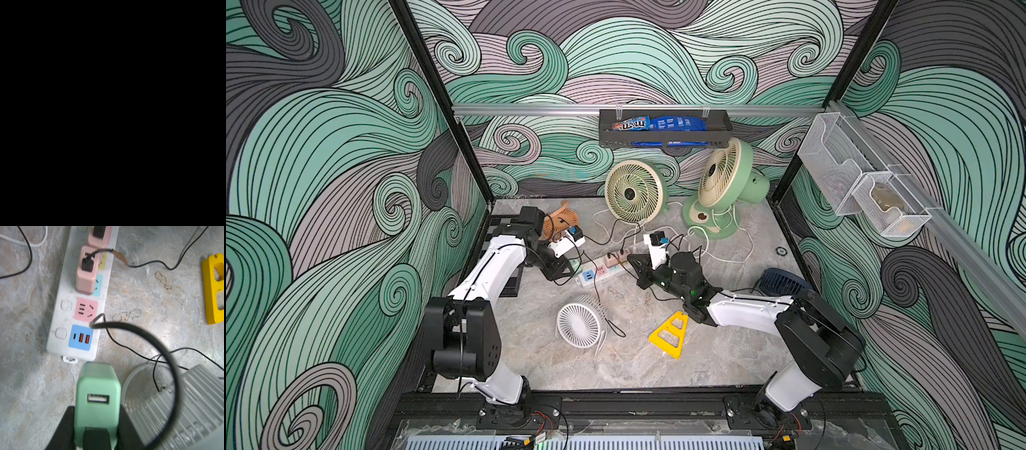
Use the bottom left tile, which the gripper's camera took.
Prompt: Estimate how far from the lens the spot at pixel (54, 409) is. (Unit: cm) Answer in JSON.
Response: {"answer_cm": 19.9}

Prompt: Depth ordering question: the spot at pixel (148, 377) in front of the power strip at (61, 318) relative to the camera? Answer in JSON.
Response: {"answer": false}

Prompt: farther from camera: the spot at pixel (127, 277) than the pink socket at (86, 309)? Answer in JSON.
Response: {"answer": true}

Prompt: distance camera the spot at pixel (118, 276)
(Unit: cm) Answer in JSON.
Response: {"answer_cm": 24.3}

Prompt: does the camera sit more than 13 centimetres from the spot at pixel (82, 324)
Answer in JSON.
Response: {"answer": true}

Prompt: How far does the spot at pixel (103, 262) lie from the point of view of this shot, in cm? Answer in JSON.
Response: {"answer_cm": 20.7}

